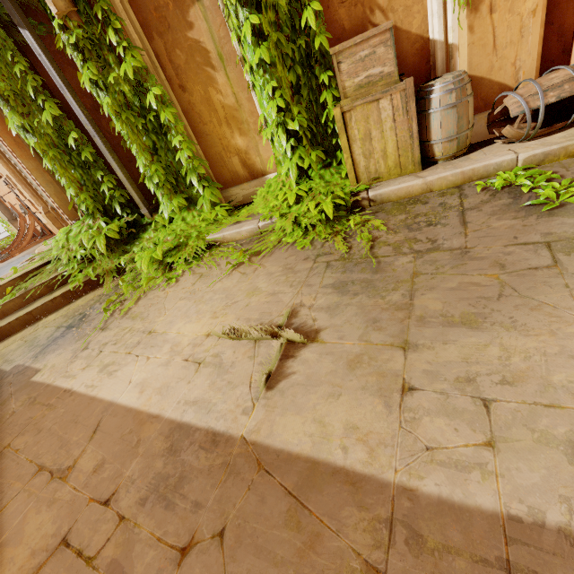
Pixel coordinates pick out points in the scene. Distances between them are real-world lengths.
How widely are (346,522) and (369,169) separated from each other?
3.53 meters

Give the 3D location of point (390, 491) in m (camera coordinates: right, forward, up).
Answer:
(0.45, 1.24, -0.88)

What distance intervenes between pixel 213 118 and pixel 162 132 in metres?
0.77

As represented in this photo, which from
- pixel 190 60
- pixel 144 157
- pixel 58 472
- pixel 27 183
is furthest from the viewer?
pixel 27 183

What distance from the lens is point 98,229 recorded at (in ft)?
16.6

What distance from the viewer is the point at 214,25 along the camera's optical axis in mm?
3686

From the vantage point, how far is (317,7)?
3127 millimetres

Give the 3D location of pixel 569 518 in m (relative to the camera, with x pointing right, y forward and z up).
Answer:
(0.99, 1.00, -0.81)

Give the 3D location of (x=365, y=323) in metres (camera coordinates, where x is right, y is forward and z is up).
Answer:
(0.56, 2.05, -0.26)

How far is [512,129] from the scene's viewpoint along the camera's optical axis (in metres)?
3.05

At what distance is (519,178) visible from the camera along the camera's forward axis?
9.18 ft

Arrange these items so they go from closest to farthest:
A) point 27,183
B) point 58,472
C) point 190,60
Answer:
point 58,472 < point 190,60 < point 27,183

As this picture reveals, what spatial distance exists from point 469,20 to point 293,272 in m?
3.20

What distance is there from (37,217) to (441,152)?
921 centimetres

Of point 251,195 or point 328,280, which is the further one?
point 251,195

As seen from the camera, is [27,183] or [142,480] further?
[27,183]

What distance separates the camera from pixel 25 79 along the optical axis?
422cm

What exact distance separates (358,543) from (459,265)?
188cm

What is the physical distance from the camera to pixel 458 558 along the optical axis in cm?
102

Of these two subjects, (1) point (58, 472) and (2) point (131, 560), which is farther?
(1) point (58, 472)

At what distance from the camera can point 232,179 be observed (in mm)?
4930

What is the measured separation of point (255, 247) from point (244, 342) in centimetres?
171

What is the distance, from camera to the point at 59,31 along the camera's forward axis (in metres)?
3.62
